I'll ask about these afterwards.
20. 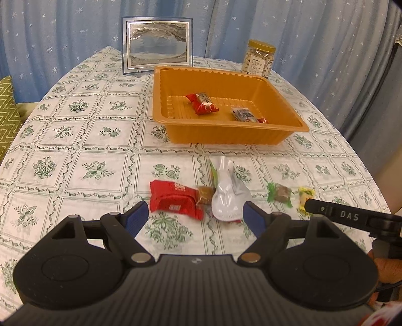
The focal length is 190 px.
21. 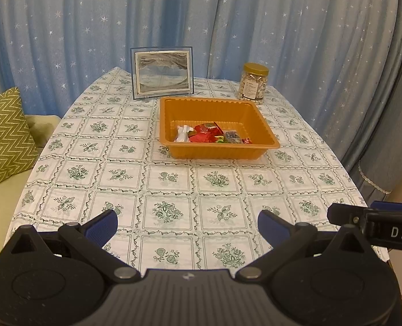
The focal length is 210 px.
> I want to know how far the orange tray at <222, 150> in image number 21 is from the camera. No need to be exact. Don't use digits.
Forty-seven centimetres.
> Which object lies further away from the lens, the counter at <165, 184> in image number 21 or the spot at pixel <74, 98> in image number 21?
The spot at pixel <74, 98> in image number 21.
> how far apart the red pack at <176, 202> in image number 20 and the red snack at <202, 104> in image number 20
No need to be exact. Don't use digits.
Twenty-one centimetres.
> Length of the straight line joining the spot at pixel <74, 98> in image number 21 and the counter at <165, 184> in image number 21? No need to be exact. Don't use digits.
Eighty-five centimetres.
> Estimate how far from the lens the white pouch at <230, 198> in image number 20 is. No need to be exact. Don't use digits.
Twenty-one centimetres.
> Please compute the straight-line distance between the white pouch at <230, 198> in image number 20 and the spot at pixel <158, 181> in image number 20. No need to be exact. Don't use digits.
Nine centimetres.
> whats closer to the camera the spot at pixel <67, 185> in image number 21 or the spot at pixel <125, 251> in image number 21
The spot at pixel <125, 251> in image number 21.
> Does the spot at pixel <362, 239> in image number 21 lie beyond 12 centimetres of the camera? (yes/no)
No.
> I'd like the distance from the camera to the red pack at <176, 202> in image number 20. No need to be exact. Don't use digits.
Twenty centimetres.
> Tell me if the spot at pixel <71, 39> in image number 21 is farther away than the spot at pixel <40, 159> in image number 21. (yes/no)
Yes.
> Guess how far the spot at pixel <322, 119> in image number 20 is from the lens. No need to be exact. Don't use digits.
Forty-six centimetres.
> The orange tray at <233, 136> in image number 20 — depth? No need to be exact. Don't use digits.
Thirty centimetres.
